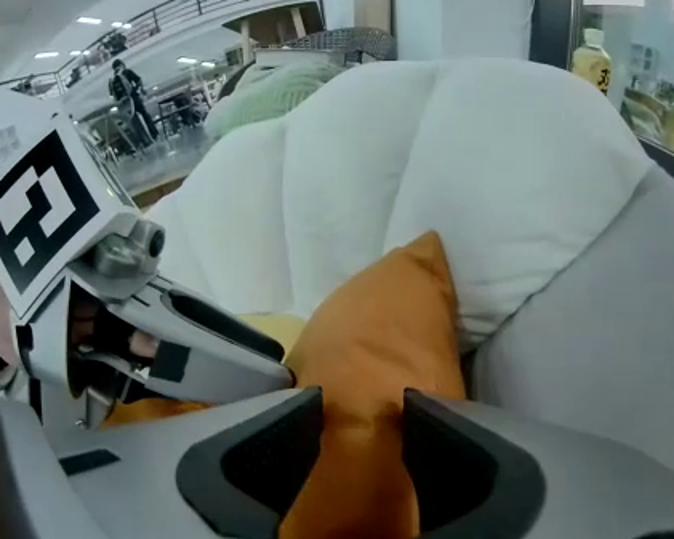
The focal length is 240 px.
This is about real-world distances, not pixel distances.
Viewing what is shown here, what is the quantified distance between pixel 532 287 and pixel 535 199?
6.6 centimetres

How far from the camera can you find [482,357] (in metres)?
0.169

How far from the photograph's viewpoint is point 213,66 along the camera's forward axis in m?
3.342

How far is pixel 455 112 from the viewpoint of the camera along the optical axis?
0.199 metres

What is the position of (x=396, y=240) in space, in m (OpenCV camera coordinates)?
(0.065, -0.032, 0.259)

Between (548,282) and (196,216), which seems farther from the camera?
(196,216)

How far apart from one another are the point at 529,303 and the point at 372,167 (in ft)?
0.711

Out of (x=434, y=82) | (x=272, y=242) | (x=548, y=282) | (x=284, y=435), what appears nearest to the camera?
(x=284, y=435)

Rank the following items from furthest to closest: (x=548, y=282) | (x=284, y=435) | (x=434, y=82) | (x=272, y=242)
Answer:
(x=272, y=242) > (x=434, y=82) > (x=548, y=282) > (x=284, y=435)

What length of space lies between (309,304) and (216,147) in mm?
340

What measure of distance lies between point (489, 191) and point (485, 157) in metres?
0.032

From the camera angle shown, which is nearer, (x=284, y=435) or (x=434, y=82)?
(x=284, y=435)

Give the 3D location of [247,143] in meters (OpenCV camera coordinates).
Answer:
(-0.158, -0.216, 0.381)

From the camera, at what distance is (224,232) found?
0.389 m

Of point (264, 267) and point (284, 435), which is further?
point (264, 267)

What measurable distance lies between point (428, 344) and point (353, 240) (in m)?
0.187

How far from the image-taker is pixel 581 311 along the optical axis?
10.4 cm

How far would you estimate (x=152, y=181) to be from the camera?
4.491ft

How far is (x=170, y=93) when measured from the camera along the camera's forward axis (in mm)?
3490

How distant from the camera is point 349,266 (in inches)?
12.16

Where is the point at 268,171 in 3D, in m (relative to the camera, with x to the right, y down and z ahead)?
(-0.113, -0.157, 0.371)

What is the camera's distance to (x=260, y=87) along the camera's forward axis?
0.436m
